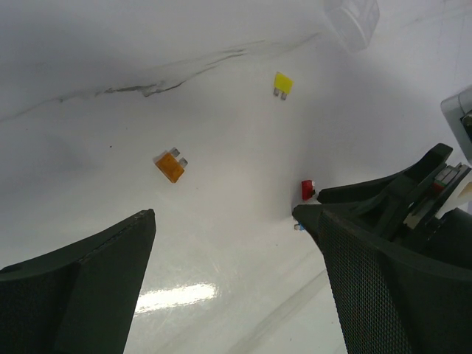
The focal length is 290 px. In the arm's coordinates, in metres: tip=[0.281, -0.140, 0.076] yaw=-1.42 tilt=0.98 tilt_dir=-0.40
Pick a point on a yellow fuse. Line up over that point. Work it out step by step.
Yellow fuse: pixel (282, 85)
Where the gripper would land: (167, 196)
Error right in the image ~ 0.113 m
Error up in the image ~ 0.092 m
Image right, in the arm's axes = (cos(yaw), sin(yaw)) = (cos(-1.42), sin(-1.42)) = (0.150, -0.989)
Image up, in the arm's axes = (-sin(yaw), cos(yaw)) = (0.989, 0.150)
Move = error right * image right + error up * image up = 0.113 * (0.150, -0.989) + 0.092 * (0.989, 0.150) = (0.108, -0.098) m
Goal = tip + move = (0.281, -0.140) + (0.108, -0.098) = (0.389, -0.238) m
Length of the move = sqrt(0.108**2 + (-0.098)**2) = 0.146 m
Lined up to begin with (within 0.02 m)? 0.146 >= 0.02, so no
